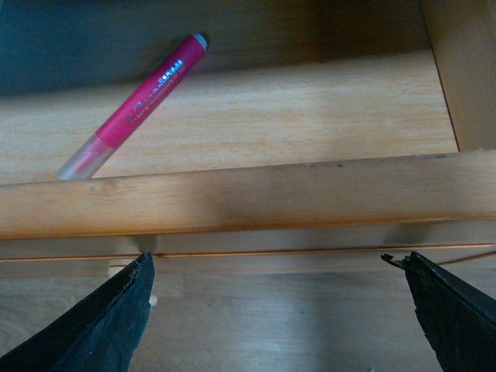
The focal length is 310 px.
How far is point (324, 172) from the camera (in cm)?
7.0
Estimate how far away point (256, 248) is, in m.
0.095
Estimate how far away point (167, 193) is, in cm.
7.6
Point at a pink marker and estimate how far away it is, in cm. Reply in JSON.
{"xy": [136, 108], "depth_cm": 19.5}
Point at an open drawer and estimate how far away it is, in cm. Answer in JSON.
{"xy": [232, 202], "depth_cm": 7.2}
